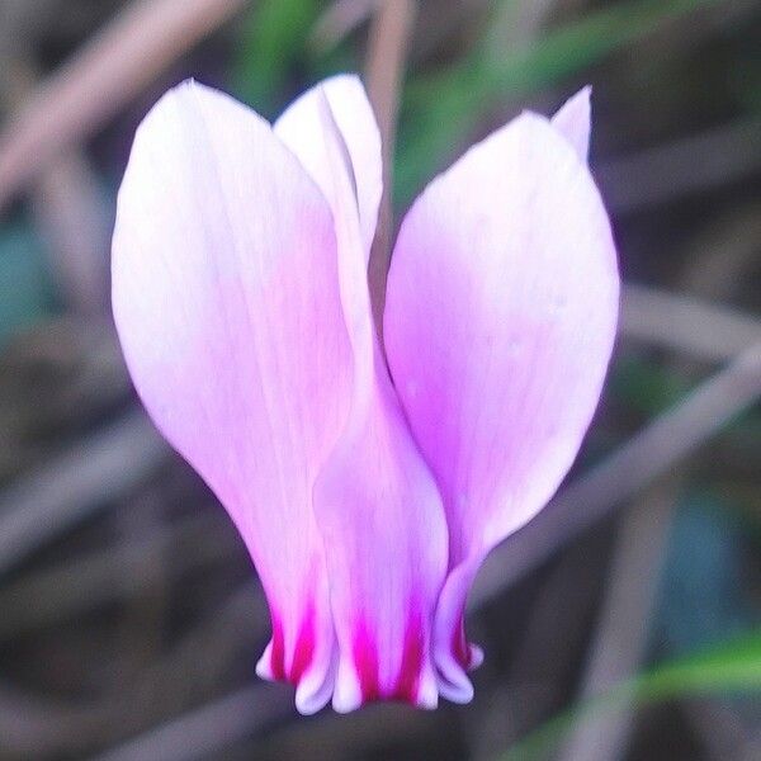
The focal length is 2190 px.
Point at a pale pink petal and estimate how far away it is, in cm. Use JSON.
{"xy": [240, 341], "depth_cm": 7.4}
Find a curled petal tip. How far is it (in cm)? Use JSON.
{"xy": [346, 689], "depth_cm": 7.8}
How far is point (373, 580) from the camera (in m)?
0.078
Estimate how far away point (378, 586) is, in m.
0.078
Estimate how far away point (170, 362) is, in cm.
7.4
